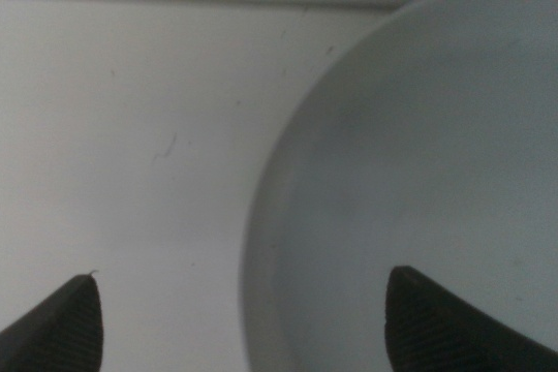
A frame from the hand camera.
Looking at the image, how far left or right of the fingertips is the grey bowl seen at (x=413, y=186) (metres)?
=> right 0.059
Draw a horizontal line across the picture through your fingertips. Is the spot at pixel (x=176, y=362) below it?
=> yes
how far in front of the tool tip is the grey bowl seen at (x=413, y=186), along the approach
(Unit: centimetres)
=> 4.9
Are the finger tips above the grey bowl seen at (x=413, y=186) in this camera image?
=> no
